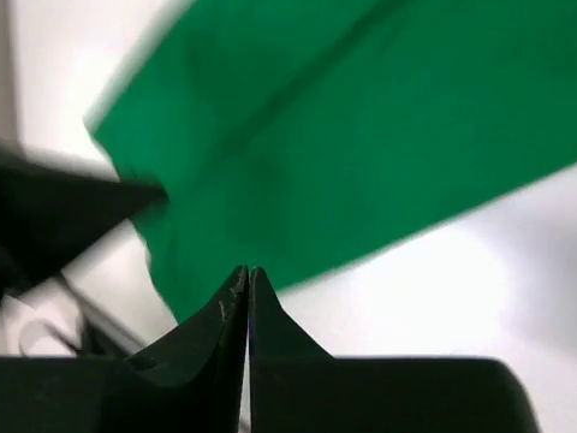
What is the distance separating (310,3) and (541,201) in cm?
16.9

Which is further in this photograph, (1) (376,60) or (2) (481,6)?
(1) (376,60)

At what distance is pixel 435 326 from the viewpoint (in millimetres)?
288

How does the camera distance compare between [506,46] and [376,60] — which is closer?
[506,46]

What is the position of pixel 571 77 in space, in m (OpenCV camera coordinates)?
(0.126, -0.062, 0.214)

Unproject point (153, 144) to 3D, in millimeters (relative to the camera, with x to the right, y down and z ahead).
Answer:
(-116, -61, 401)

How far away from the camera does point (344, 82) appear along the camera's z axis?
0.920 ft

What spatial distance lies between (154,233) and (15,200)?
0.679 ft

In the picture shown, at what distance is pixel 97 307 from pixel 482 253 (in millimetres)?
421

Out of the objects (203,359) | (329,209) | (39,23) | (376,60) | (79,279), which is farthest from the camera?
(79,279)

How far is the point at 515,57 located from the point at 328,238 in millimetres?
150

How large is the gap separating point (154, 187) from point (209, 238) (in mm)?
131

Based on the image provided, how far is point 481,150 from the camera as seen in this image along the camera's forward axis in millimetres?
244

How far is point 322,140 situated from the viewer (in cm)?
29.8

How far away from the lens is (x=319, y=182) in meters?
0.308

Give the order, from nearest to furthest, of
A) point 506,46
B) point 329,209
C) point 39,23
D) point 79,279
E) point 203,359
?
point 203,359, point 506,46, point 329,209, point 39,23, point 79,279

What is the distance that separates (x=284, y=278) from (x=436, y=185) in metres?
0.133

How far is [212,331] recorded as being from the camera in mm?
93

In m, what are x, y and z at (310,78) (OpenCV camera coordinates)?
(0.014, -0.085, 0.294)

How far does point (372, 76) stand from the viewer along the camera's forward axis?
269mm

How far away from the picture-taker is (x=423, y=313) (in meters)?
0.290

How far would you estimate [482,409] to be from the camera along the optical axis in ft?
0.106

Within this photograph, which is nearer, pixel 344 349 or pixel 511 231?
pixel 511 231
